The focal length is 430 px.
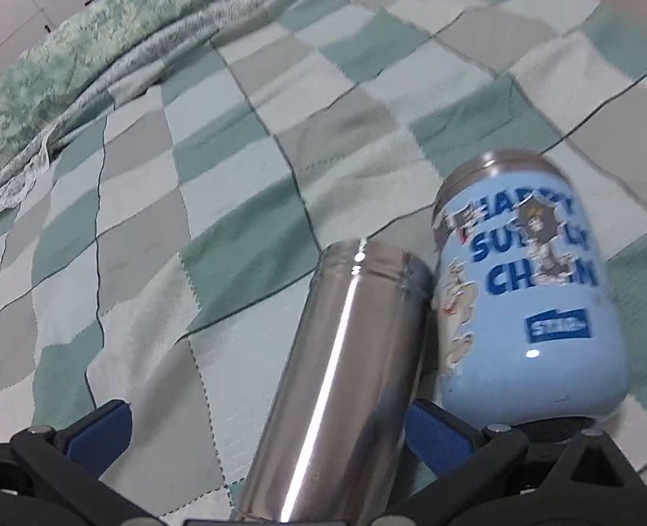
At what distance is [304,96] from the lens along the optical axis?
416 millimetres

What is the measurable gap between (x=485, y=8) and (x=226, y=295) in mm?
401

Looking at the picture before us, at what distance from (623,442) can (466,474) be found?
0.140m

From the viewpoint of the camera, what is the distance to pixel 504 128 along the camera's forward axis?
0.959 feet

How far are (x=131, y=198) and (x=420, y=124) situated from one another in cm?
29.1

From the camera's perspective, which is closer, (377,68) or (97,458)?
(97,458)

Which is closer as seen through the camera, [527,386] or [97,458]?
[97,458]

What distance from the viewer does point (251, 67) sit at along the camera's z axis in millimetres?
504

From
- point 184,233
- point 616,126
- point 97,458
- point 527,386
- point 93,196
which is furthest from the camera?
point 93,196

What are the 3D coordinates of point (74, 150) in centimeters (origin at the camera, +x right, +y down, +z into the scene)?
(-36.9, -17.8, 55.8)

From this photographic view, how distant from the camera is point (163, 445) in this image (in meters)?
0.231

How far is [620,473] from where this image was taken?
0.068 metres

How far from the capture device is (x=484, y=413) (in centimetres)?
13.9

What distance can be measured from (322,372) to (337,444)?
3.0cm

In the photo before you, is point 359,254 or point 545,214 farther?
point 359,254

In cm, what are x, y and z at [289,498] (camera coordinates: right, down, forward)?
(-1.1, 8.8, 14.5)

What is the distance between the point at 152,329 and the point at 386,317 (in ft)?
0.582

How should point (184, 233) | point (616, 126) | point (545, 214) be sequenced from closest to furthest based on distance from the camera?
1. point (545, 214)
2. point (616, 126)
3. point (184, 233)

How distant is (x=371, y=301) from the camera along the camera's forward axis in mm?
185

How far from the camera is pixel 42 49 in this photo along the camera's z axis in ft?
2.040

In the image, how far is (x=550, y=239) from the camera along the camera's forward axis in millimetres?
148

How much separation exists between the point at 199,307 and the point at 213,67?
40.8cm

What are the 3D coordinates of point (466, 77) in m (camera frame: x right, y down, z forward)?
(0.128, -0.161, 0.338)
